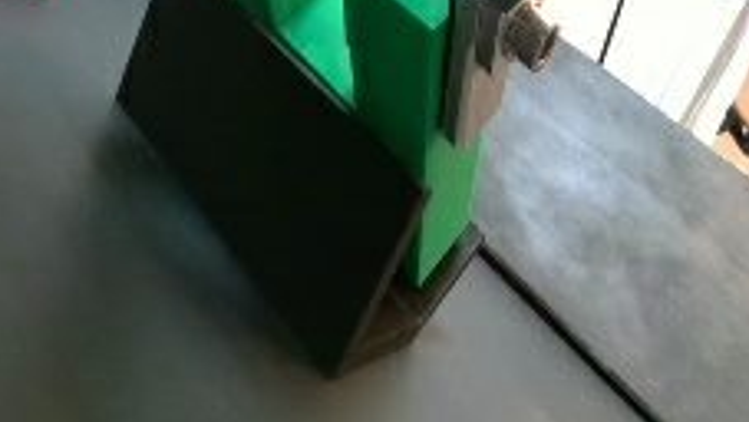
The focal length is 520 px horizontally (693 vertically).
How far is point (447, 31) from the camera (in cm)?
12.0
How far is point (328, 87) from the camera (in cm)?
15.2
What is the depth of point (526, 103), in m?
0.433
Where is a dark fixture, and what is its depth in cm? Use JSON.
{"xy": [272, 192], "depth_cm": 15.8}
